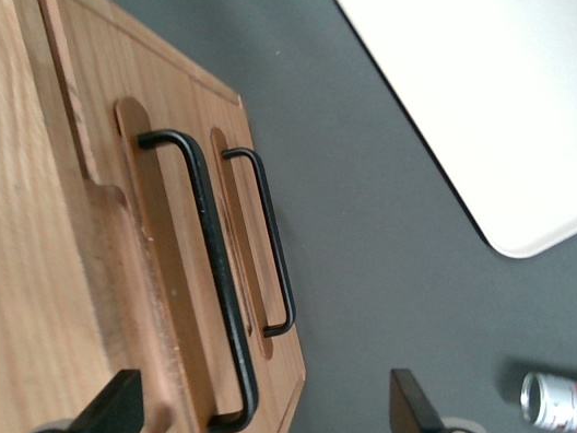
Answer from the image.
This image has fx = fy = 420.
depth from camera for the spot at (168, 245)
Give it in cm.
Somewhere near 22.0cm.
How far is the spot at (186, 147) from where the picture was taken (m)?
The spot at (186, 147) sits about 0.211m away.
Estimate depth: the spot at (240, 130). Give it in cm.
Roughly 45.4cm.
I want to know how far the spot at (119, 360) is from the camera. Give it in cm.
About 17.2cm from the camera.
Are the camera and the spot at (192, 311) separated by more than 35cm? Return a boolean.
false
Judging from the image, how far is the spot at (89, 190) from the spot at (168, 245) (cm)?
Best guess: 5.3cm.
